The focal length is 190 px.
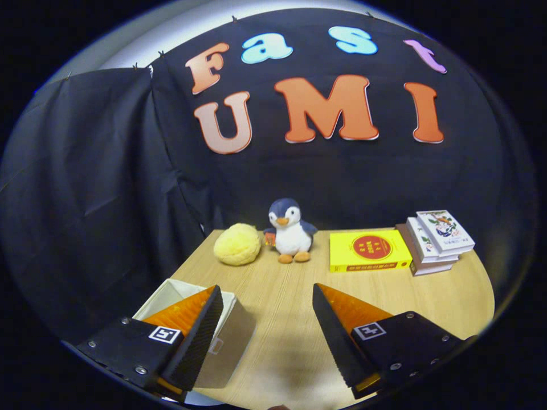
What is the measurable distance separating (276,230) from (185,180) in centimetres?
67.4

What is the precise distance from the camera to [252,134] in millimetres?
726

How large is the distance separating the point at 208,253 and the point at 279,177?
459 millimetres

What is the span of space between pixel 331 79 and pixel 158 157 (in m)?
0.947

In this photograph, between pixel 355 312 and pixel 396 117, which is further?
pixel 396 117

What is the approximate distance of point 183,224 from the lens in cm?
98.0

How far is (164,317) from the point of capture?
7.9 cm

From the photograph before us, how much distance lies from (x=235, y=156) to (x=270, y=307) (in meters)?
0.701

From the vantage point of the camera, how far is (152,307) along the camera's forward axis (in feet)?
0.961

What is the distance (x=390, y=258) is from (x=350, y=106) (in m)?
0.581

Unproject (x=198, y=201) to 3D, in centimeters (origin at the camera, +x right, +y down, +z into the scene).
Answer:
(-42.6, -2.3, 99.7)

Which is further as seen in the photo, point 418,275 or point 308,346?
point 418,275

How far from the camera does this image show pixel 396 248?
0.472 m

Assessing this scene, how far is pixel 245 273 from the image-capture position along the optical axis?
1.817ft

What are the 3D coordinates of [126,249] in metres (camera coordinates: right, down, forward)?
(-0.717, 0.239, 0.680)

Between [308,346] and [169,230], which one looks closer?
[308,346]

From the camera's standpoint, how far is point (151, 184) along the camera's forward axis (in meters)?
0.852

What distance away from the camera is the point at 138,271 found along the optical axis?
2.347 ft

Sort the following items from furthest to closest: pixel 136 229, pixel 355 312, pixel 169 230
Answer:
pixel 169 230, pixel 136 229, pixel 355 312

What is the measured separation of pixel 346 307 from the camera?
0.096 m

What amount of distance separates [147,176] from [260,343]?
0.994 metres

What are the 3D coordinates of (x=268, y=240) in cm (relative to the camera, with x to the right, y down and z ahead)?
(-1.6, 13.7, 61.6)

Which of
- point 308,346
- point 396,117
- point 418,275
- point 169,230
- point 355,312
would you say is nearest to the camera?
point 355,312
